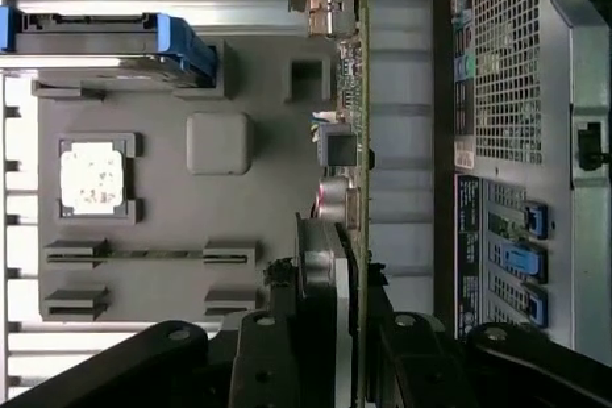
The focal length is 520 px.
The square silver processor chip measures 0.045 m across.
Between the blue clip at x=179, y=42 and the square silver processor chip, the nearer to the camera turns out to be the blue clip.
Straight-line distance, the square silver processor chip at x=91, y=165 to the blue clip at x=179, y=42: 0.173 m.
